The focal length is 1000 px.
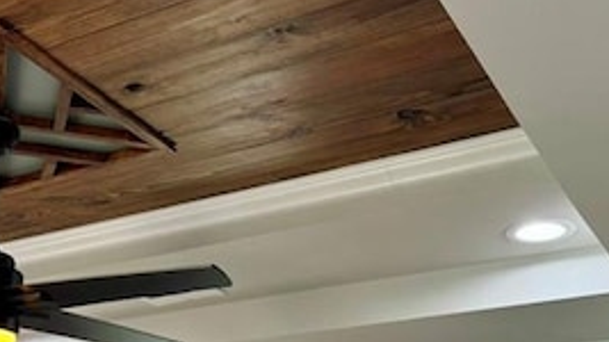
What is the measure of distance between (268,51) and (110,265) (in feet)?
4.68

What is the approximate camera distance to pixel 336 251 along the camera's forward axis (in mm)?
3367

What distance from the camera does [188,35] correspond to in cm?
226

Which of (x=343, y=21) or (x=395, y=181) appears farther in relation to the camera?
(x=395, y=181)

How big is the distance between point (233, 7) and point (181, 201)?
44.0 inches

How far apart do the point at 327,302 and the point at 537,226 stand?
2.84 ft

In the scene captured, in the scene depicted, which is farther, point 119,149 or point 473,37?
point 119,149

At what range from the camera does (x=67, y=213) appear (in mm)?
3240

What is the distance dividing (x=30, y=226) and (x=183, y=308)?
31.6 inches

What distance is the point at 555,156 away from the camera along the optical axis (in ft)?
7.29

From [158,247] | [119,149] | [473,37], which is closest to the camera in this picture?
[473,37]

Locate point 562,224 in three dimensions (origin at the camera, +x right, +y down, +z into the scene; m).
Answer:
(0.77, 0.17, 3.18)

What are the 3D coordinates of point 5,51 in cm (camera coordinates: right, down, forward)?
(-69, -28, 226)

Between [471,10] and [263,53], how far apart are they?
30.0 inches

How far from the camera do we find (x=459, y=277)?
3559mm

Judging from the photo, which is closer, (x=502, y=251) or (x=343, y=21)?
(x=343, y=21)

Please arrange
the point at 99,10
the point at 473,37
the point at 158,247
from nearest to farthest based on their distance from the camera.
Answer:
the point at 473,37 → the point at 99,10 → the point at 158,247

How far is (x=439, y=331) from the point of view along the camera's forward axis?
371 centimetres

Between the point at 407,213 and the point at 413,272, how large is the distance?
54 centimetres

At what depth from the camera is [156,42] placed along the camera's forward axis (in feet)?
7.47

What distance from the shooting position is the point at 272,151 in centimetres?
287

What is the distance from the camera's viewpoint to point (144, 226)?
3299mm

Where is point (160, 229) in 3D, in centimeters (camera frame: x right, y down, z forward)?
(-47, 19, 327)
